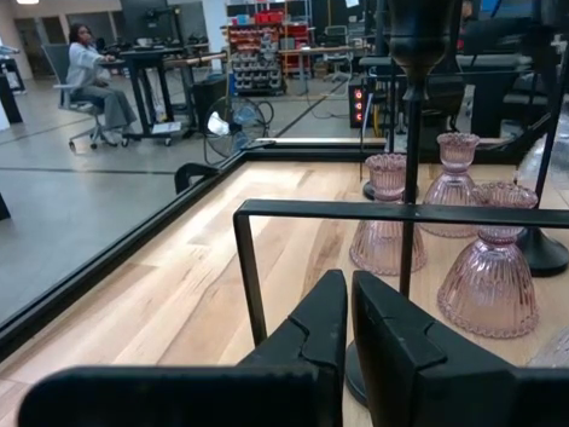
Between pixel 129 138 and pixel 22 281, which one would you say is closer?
pixel 22 281

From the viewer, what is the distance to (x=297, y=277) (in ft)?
1.216

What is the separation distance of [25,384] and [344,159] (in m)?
0.616

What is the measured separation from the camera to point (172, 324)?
33.6 centimetres

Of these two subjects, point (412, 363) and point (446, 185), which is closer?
point (412, 363)

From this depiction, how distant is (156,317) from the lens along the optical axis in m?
0.345

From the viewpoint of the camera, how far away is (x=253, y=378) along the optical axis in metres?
0.036

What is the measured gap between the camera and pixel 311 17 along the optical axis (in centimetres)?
375.0

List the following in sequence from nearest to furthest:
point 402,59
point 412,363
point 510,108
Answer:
point 412,363 → point 402,59 → point 510,108

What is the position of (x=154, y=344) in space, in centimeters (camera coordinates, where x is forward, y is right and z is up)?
(31.9, -10.4, -10.5)

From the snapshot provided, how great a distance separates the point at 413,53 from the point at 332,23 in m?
4.007

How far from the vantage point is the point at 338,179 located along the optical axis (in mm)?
671

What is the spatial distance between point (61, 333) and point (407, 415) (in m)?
0.358

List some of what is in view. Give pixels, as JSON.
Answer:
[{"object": "person", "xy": [86, 69]}]

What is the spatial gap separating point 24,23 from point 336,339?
230.49 inches

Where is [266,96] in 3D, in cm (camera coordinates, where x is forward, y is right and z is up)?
(390.1, -17.4, 116.0)

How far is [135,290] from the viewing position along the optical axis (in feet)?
1.238

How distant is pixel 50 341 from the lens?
334 millimetres
